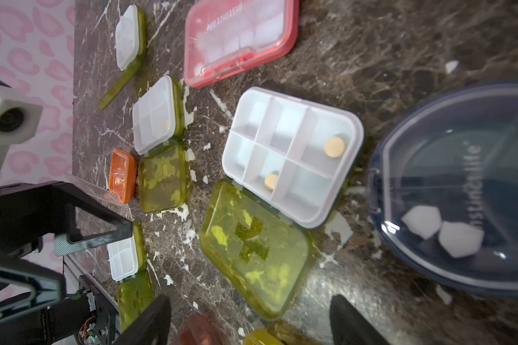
How far am I from the white plastic tray at x=284, y=127, measured at the fingertips?
=> 101mm
tell me up or down in the wrist image to point at the pink rectangular plastic pillbox at x=239, y=34
=> Up
how much left or right till im lined up with the pink rectangular plastic pillbox at x=239, y=34
=> Left 9mm
Give me the depth of the pink rectangular plastic pillbox at x=239, y=34.
=> 174mm
